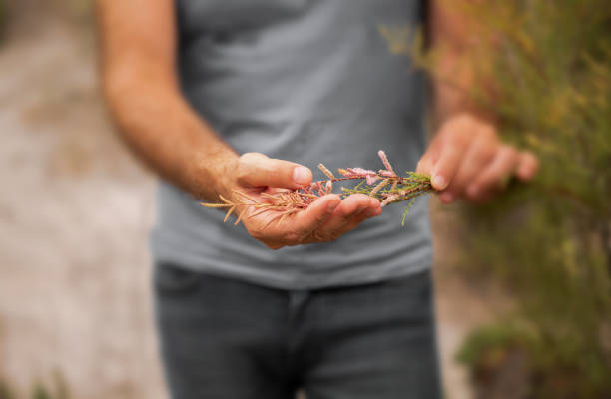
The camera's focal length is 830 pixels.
Operator: how long the plant sprig at (320, 188) is, in millimeters?
Robot: 190 mm.
Operator: Could you estimate how far the plant sprig at (320, 188) is from the camera, in millimeters?
Robot: 695 mm.
